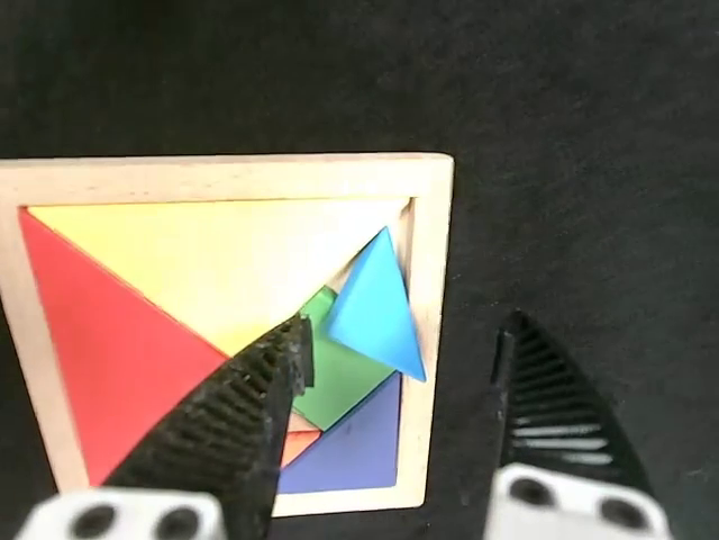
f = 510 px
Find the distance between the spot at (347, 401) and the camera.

16.2 cm

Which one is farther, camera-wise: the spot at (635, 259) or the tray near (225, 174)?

the spot at (635, 259)

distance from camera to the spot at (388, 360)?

15.0 cm

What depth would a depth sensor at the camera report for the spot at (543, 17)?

13.7 cm

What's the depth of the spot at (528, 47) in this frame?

13.9 cm

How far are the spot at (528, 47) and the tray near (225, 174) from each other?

8.9 cm

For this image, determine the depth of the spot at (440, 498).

19.4 cm

